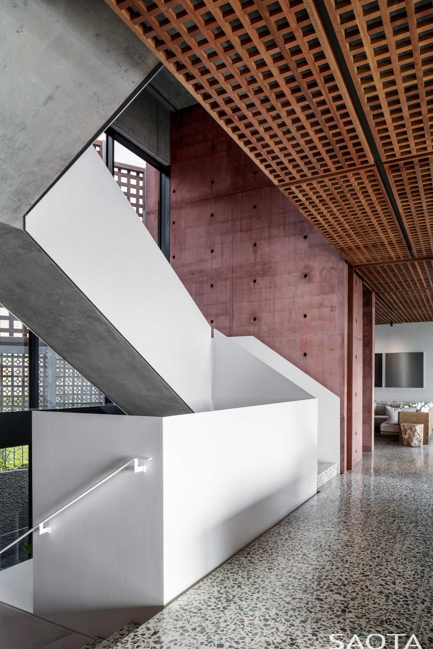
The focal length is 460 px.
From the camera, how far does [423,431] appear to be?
9734mm

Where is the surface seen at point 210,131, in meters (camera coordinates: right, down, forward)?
(-0.11, -3.60, 8.53)

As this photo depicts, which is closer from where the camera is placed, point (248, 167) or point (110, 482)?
point (110, 482)

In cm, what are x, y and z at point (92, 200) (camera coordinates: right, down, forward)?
(-85, -86, 315)

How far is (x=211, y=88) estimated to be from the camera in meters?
2.80

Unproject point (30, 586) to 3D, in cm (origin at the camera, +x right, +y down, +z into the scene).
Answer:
(-165, 232, 404)

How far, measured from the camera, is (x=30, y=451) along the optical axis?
17.9 feet

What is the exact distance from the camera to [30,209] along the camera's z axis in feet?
8.51

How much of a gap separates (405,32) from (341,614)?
324cm

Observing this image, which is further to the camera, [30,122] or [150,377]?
[150,377]

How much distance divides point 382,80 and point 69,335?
8.84 ft

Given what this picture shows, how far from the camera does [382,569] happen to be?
3.35 m

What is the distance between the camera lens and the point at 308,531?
4.18 metres

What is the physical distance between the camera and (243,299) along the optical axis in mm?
7910

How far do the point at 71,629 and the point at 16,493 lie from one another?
8.24ft

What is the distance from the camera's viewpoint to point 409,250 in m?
6.25

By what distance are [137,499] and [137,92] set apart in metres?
2.58

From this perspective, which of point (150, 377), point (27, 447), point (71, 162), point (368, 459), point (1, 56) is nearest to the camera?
point (1, 56)

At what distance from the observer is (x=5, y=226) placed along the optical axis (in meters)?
2.50

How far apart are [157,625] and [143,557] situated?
40cm

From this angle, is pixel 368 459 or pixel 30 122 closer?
pixel 30 122

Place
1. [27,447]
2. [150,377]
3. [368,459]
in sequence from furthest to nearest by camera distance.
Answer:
[368,459]
[27,447]
[150,377]

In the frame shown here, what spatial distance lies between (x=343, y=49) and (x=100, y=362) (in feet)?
9.07
